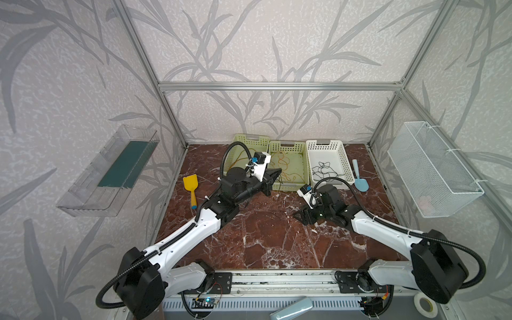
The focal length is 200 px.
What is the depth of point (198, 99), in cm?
103.8
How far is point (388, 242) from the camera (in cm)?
51.4
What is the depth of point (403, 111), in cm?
99.9
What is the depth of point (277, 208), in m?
0.956
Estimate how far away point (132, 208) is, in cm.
82.6
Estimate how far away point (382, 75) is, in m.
0.950
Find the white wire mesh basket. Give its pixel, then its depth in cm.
(433, 188), 78.7 cm
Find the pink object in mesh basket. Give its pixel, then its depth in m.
(425, 202), 0.743 m
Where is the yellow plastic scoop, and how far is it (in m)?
(191, 182), 1.042 m
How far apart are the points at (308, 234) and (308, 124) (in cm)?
63.0
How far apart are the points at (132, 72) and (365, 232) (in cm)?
105.4
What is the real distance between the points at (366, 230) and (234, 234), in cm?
55.2
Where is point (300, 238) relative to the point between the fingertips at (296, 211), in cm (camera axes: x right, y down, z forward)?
1.9, 12.0, 1.8
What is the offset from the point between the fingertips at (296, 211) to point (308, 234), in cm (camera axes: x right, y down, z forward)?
5.6, 11.0, 2.7
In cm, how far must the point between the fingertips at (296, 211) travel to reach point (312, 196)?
13.3
